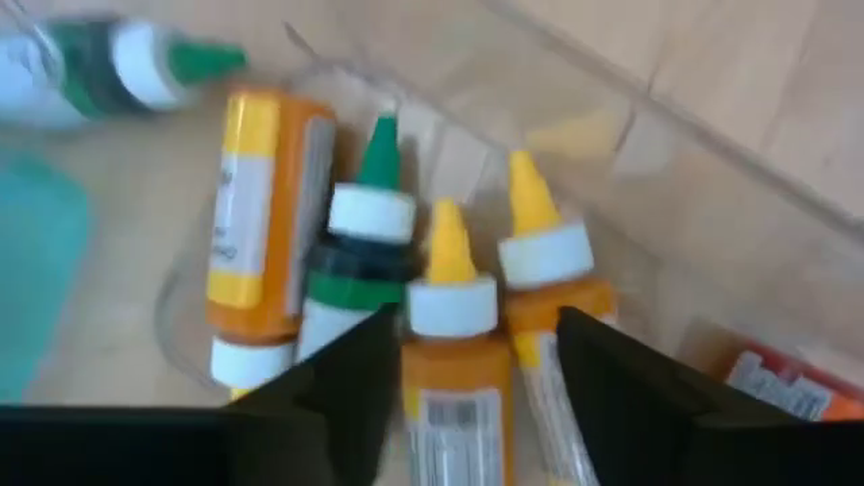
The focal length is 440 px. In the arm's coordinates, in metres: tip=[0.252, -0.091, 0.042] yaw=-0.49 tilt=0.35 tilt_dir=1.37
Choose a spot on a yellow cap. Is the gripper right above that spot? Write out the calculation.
Yellow cap: pixel (452, 324)
Going straight down, the gripper lands at: (477, 311)
Error right in the picture ≈ -0.007 m
Error up in the picture ≈ -0.004 m
Picture right, in the arm's axes = (cos(yaw), sin(yaw)) = (cos(-0.49), sin(-0.49)) = (0.882, -0.471)
Picture up, in the arm's axes = (-sin(yaw), cos(yaw)) = (0.471, 0.882)
Move = error right · picture right + error up · picture up = -0.007 · (0.882, -0.471) + (-0.004) · (0.471, 0.882) = (-0.008, 0.000) m
Goal = tip + move = (0.252, -0.091) + (-0.008, 0.000) = (0.244, -0.091) m
Length of the move = √((-0.008)² + 0.000²) = 0.008 m
Lined up (within 0.02 m)? 0.008 < 0.02, so yes
